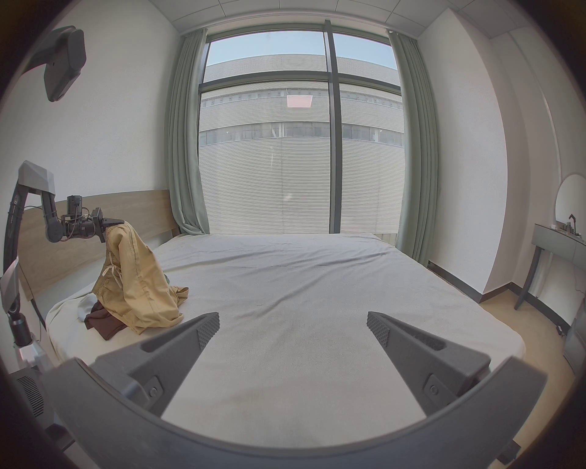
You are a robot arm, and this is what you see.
Which lies at the greater depth: pixel (261, 152) or pixel (329, 329)?
I'd go with pixel (261, 152).
For this image, determine the depth of pixel (323, 120). In feet, please. Round it.
The depth is 4 feet.
Estimate depth: pixel (175, 221). In feet, please. Round it.
Roughly 4 feet.
what's the real distance pixel (261, 152) to pixel (162, 171)
In feet, please. Round it.
I'd say 3 feet.
How far back from the lens is pixel (276, 178) in feet? Round it.
That's 5 feet.
how far pixel (345, 182) from pixel (175, 221)
In feet, please. Round it.
About 6 feet.
